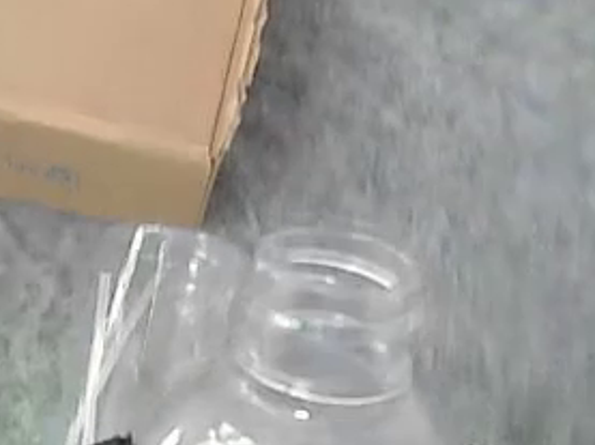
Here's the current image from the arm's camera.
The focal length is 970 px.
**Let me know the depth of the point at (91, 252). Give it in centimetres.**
28.0

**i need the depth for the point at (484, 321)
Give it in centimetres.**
28.9

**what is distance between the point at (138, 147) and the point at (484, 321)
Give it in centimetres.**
11.6

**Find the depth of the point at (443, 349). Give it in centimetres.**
28.3

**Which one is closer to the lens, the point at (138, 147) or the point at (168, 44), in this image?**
point at (138, 147)

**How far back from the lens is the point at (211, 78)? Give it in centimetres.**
30.9

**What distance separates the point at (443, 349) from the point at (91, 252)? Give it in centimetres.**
10.7

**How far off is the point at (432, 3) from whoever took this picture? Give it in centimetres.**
33.0

